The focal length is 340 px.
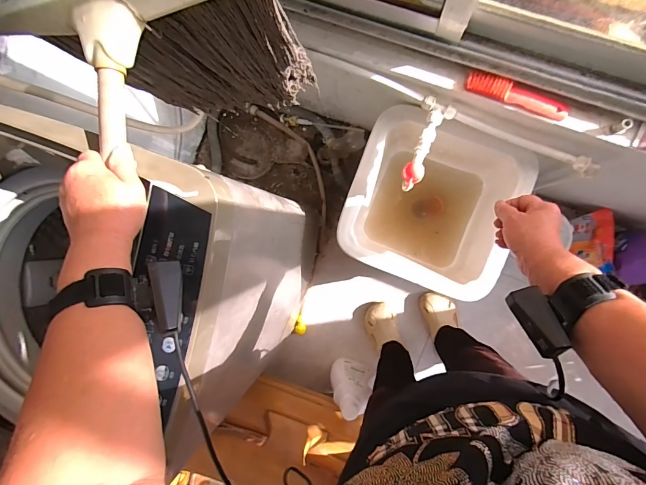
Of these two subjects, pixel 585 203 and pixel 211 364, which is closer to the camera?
pixel 211 364

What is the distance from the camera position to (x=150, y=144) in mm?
1026

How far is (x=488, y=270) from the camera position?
768 millimetres

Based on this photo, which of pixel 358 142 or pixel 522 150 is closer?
pixel 522 150

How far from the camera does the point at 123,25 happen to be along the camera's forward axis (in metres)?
0.351

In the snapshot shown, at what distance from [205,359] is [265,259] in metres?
0.210

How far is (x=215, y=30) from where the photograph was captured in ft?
1.381

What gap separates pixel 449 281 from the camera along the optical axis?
2.550ft

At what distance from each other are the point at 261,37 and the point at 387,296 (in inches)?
36.54

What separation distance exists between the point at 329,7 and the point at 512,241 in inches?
21.93

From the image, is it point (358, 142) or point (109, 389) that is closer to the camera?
point (109, 389)

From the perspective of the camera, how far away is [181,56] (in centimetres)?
49.2

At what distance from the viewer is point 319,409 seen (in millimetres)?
1016

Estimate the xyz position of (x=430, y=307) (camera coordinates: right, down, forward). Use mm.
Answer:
(353, 214, 1130)

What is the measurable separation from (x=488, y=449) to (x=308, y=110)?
1126mm

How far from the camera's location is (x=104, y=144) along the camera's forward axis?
0.356 metres

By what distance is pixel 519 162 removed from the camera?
764 millimetres

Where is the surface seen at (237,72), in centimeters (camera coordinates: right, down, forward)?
(-13.1, -26.1, 52.8)

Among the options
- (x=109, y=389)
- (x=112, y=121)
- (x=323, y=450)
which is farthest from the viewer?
(x=323, y=450)

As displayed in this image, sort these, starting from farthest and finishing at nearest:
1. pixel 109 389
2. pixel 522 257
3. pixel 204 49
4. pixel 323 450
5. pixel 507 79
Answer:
1. pixel 323 450
2. pixel 507 79
3. pixel 204 49
4. pixel 522 257
5. pixel 109 389

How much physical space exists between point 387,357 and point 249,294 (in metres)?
0.674

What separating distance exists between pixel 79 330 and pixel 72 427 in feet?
0.233

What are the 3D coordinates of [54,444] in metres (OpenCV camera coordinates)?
(-0.165, 0.124, 0.211)
